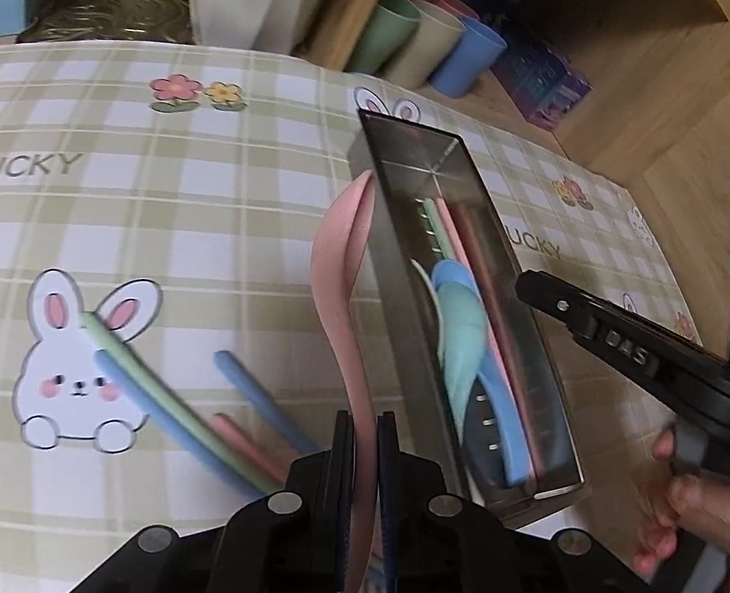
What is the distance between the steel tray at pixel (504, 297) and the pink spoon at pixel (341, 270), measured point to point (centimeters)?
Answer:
About 18.5 cm apart.
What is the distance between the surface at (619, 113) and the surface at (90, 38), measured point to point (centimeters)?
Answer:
About 69.2 cm apart.
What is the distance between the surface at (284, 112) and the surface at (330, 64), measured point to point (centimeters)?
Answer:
About 9.7 cm apart.
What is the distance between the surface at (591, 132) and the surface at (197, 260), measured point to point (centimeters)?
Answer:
About 59.8 cm apart.
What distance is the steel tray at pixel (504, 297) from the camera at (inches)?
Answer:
Around 10.9 in.
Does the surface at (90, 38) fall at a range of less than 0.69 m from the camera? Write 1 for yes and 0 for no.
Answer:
1
